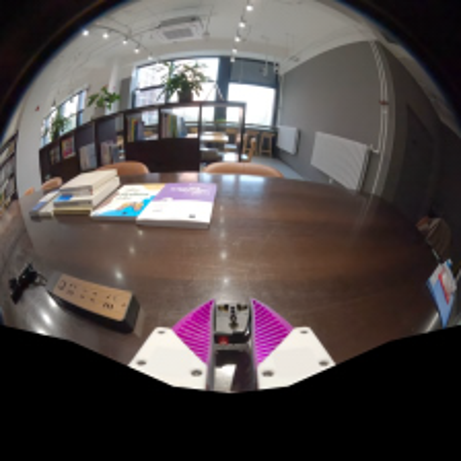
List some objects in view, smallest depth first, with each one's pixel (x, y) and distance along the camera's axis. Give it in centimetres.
1. purple and white book: [175, 204], 49.0 cm
2. brown chair: [132, 167], 85.8 cm
3. brown chair: [219, 167], 86.8 cm
4. dark wooden bookshelf: [161, 155], 150.3 cm
5. white radiator: [344, 161], 217.2 cm
6. white radiator: [287, 136], 436.8 cm
7. brown chair: [266, 140], 539.5 cm

